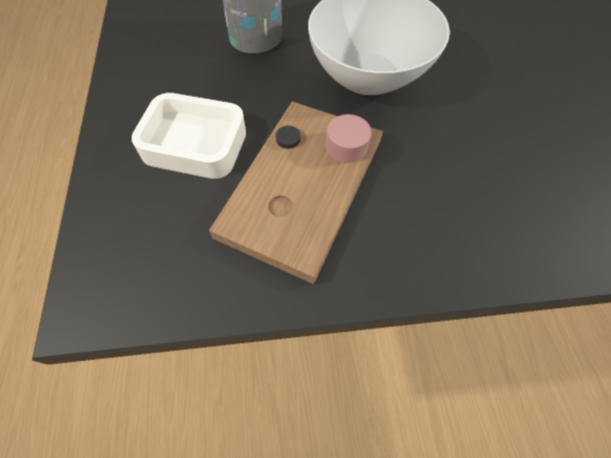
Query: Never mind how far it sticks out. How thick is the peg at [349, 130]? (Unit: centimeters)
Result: 4.5 centimeters
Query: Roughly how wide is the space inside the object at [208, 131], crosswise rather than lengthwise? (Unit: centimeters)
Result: 6.8 centimeters
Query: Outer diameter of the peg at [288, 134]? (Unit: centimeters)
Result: 2.7 centimeters
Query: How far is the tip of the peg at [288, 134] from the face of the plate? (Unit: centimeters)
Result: 0.7 centimeters
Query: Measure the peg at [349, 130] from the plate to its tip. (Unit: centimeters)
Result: 2.4 centimeters
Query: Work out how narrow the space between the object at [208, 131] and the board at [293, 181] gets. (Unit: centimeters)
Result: 2.5 centimeters
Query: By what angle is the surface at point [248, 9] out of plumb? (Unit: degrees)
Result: 0 degrees
